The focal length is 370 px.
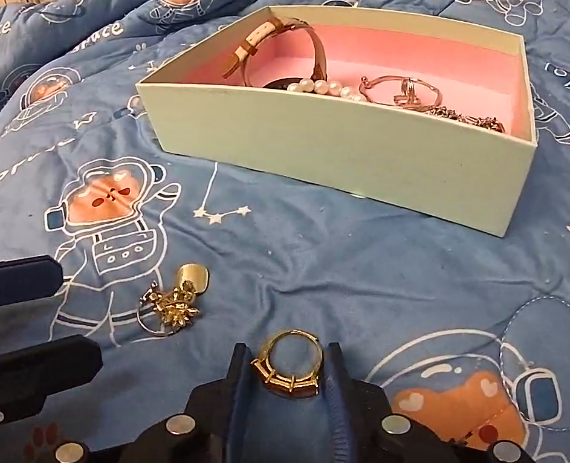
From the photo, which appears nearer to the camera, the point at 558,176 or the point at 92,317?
the point at 92,317

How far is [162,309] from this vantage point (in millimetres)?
136

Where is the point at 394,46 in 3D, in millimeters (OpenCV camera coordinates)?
(80, -138, 243)

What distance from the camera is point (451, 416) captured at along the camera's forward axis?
100 mm

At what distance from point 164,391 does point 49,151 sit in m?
0.219

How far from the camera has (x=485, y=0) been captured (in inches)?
10.84

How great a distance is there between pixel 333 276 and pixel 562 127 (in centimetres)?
19.2

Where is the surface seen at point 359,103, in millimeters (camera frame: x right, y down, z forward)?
(28, -49, 134)

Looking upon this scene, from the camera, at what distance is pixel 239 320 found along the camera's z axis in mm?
131

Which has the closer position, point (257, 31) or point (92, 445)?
point (92, 445)

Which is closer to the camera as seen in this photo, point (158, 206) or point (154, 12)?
point (158, 206)

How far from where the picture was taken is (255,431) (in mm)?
105

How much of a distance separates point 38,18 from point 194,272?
1.354 feet

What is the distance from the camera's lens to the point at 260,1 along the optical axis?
1.262ft

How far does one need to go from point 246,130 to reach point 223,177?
0.091 ft

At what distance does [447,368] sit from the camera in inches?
4.36

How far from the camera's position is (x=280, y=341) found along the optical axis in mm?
124
